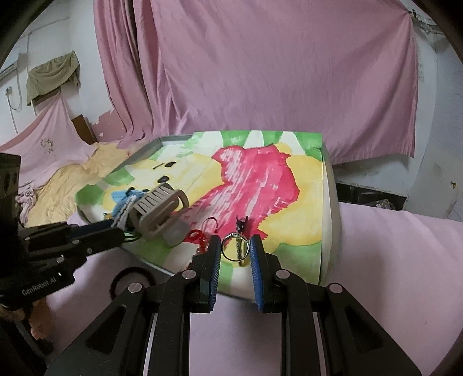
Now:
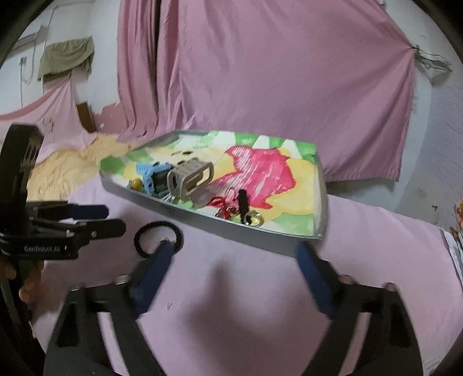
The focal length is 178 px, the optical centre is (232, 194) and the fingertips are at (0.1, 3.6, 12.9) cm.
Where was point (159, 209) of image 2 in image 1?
[129, 254]
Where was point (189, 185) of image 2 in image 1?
[157, 221]
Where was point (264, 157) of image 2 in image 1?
[258, 158]
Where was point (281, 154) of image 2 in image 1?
[279, 152]
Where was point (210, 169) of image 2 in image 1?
[180, 197]
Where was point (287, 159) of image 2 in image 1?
[287, 158]
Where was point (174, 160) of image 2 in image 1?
[154, 177]
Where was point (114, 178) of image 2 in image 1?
[94, 210]
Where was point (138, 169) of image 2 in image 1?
[114, 198]
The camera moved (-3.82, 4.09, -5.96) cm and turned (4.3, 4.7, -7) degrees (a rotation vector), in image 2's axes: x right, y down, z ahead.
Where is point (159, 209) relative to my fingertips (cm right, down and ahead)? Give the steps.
In image 1: (129, 254)
Lens distortion: too large to triangulate
Depth ≈ 20.6 cm
Right of the camera ≈ -9.1 cm
Down from the camera ≈ 1.8 cm
Offset = (right, down, depth) - fingertips = (-9.1, 1.8, 20.6) - (0.1, 3.6, 12.9) = (-9.2, -1.8, 7.7) cm
Would the fingertips close on that exact spot? no
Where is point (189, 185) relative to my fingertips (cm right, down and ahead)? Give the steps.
In image 1: (157, 221)
Lens distortion: small
Corrected for the turn = (157, 221) rotated by (-4.3, -4.7, 7) degrees = (134, 225)
Shift in x = 134 - 189 = -55 px
Pixels from centre = 134 - 232 = -98 px
Depth = (focal length · move right - pixels from centre · move ahead) / shift = (178 · (-3.82) - (-98) · (-5.96)) / (-55) = (-679.96 - 584.08) / (-55) = -1264.04 / (-55) = 23.0 cm
Right of the camera ≈ -5.7 cm
Down from the camera ≈ -1.3 cm
Offset = (right, down, depth) - fingertips = (-5.7, -1.3, 23.0) - (0.1, 3.6, 12.9) = (-5.8, -4.9, 10.1) cm
Would the fingertips close on that exact spot? no
